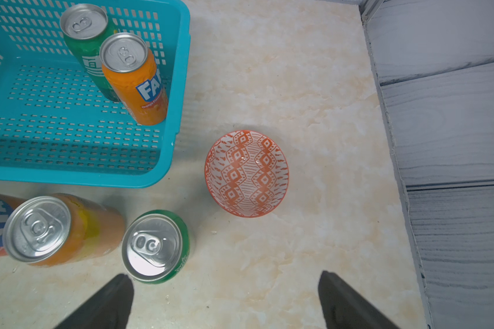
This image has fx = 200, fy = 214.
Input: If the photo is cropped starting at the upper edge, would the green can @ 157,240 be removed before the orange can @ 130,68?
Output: no
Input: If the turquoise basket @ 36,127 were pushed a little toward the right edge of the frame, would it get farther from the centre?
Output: no
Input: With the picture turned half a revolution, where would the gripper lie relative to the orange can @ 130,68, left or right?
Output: left
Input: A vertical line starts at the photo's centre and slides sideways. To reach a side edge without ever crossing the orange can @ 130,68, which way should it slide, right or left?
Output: right
